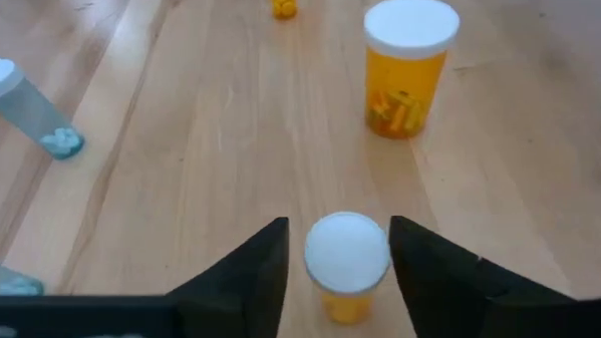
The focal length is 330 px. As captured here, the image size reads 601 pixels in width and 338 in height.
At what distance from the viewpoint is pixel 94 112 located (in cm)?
24.5

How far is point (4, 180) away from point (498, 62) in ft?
1.132

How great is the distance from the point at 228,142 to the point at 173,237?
0.068 meters

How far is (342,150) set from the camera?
0.196 meters

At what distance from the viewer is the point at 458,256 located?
7.3 cm

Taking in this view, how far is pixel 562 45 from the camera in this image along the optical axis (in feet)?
0.750

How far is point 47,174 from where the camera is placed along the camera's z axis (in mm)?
214

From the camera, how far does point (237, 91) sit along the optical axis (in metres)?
0.240

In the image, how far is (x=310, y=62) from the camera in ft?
0.822

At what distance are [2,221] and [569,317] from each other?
10.39 inches

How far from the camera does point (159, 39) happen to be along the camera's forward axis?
0.295 m

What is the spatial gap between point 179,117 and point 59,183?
85 millimetres

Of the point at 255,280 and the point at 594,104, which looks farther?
the point at 594,104

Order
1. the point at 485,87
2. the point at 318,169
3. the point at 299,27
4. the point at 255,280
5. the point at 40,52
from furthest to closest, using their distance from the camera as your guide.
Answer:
1. the point at 40,52
2. the point at 299,27
3. the point at 485,87
4. the point at 318,169
5. the point at 255,280

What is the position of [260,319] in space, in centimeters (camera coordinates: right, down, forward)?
(-0.8, 3.2, 6.8)

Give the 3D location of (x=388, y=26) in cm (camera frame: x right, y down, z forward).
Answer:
(4.2, -6.7, 15.3)

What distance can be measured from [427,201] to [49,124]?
232 millimetres

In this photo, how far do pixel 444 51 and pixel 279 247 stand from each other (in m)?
0.124

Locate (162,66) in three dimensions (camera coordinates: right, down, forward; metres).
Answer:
(-0.115, -0.085, 0.270)

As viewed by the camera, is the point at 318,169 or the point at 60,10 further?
the point at 60,10

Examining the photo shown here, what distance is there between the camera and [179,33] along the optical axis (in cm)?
29.8

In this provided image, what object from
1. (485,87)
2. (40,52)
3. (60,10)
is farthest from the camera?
(60,10)

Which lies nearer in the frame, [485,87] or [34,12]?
[485,87]
